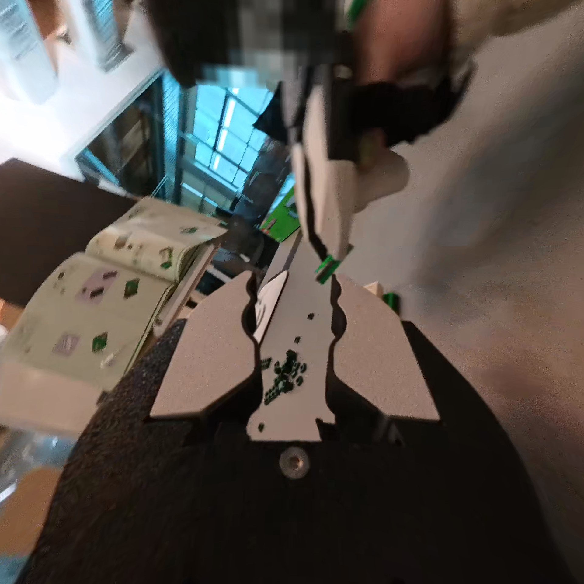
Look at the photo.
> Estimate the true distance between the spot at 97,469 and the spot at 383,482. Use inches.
It's about 2.3 inches.
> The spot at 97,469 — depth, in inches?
It's roughly 2.0 inches from the lens.
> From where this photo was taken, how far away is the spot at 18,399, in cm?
274.5 centimeters or so.
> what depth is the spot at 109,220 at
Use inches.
The spot at 109,220 sits about 19.2 inches away.
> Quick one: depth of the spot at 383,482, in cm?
It's 4.7 centimeters away.
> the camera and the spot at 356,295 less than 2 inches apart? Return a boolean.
false
